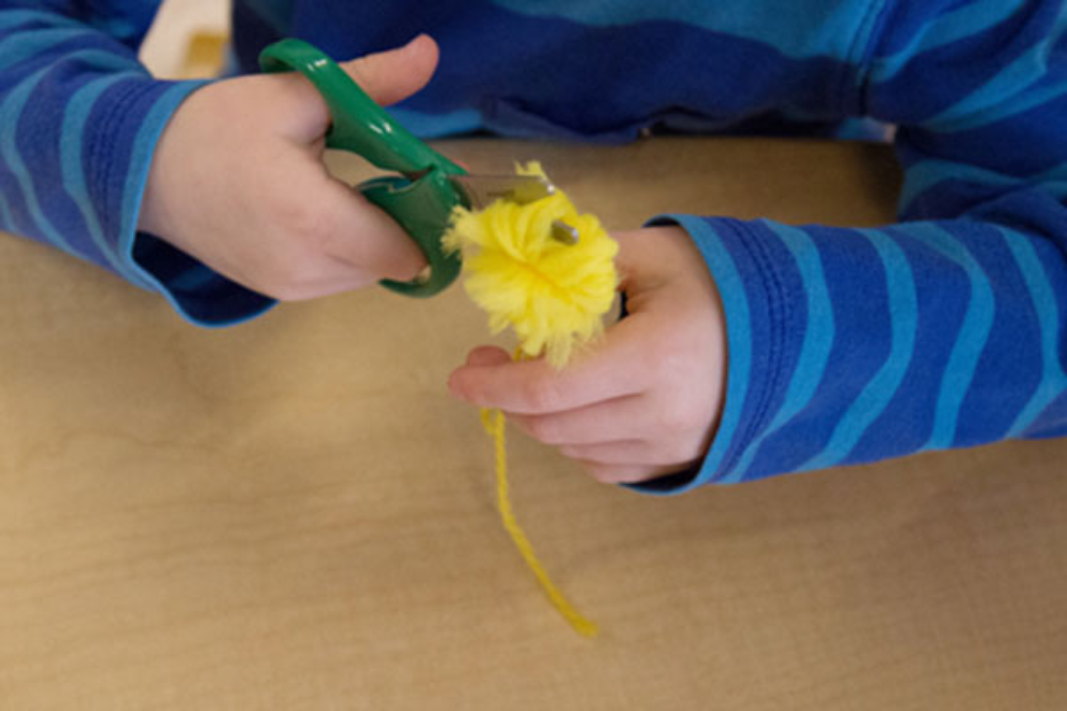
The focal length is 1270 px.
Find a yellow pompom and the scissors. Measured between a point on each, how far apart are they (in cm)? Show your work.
Yellow pompom: at (537, 271), depth ≈ 36.4 cm
Scissors: at (409, 162), depth ≈ 40.6 cm
Offset across the image ≈ 5.5 cm
Depth offset = 40.6 − 36.4 = 4.2 cm
Total distance = √(offset across the image² + depth offset²) = √(5.5² + 4.2²) = 6.9 cm
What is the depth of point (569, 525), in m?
0.496
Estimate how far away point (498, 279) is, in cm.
36.5
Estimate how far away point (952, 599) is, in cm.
51.3
